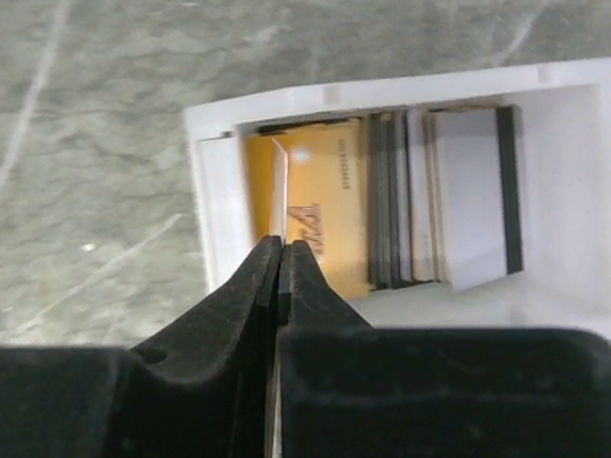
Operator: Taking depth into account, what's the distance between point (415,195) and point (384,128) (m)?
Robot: My estimate is 0.036 m.
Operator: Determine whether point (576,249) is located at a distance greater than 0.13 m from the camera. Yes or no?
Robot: Yes
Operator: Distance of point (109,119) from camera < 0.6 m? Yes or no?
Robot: Yes
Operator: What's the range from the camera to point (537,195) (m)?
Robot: Approximately 0.294 m.
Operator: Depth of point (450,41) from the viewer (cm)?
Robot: 29.6 cm from the camera.
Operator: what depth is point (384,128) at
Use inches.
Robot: It's roughly 11.0 in from the lens.
